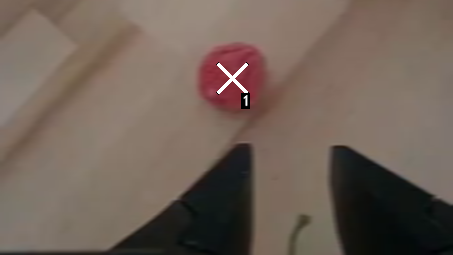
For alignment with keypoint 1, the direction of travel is left.
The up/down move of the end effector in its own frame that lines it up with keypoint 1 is 0.3 cm up.
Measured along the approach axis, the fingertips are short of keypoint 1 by 6.5 cm.
